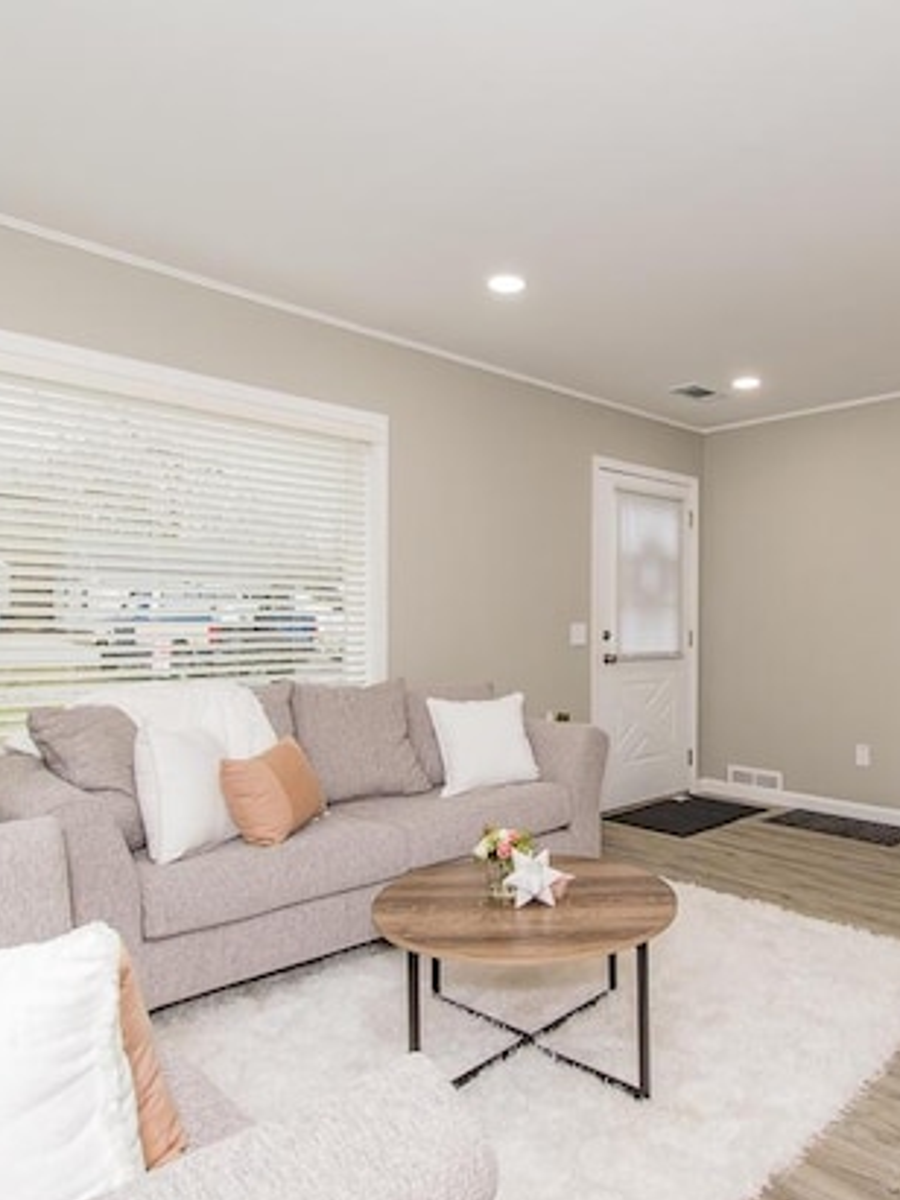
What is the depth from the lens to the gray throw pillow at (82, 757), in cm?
272.3
